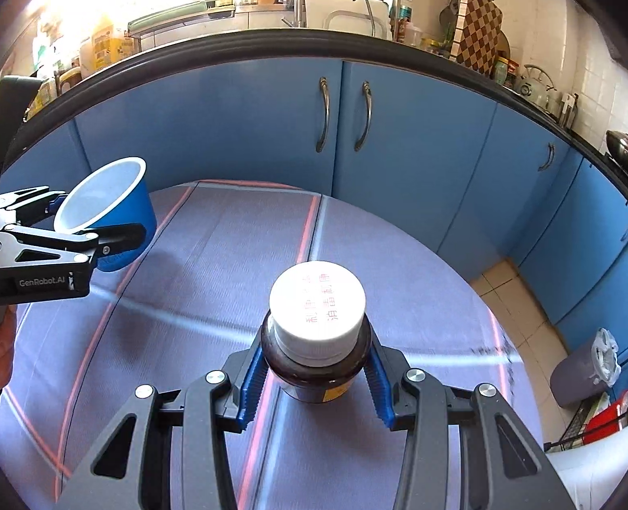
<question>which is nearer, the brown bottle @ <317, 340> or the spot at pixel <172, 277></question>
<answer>the brown bottle @ <317, 340></answer>
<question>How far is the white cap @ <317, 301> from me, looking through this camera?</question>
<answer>7.3 cm</answer>
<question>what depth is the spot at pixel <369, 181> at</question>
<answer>42.0 cm</answer>
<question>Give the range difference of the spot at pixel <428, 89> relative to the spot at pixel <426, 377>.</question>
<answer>24.0 cm</answer>
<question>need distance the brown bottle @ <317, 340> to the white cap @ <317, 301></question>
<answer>1.2 cm</answer>
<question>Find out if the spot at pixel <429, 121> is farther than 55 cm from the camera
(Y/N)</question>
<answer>N</answer>
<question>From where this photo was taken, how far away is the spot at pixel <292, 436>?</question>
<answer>10.7 cm</answer>
